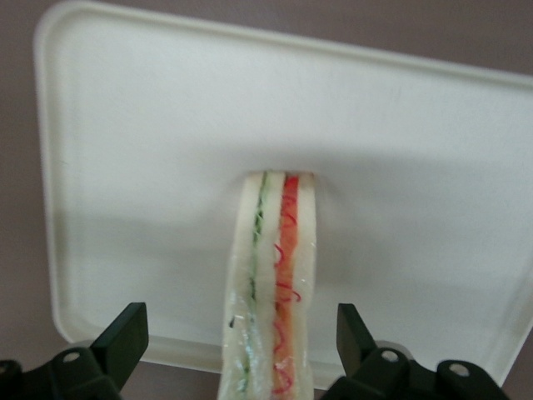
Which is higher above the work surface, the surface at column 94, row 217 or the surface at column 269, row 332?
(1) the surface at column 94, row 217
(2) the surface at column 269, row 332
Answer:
(2) the surface at column 269, row 332
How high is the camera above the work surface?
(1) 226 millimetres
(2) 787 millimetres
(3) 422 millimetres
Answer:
(1) 226 millimetres
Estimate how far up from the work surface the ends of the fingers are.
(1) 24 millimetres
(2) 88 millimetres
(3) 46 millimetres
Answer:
(2) 88 millimetres
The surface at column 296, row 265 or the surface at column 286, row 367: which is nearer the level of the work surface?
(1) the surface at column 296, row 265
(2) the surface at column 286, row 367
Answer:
(1) the surface at column 296, row 265
